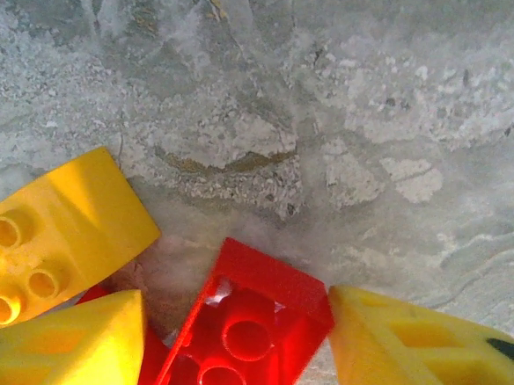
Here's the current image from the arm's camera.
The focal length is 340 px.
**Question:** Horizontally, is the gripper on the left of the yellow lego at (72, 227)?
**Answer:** no

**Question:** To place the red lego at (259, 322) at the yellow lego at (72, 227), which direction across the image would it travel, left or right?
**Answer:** left

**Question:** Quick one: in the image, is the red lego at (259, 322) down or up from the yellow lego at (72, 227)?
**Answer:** down

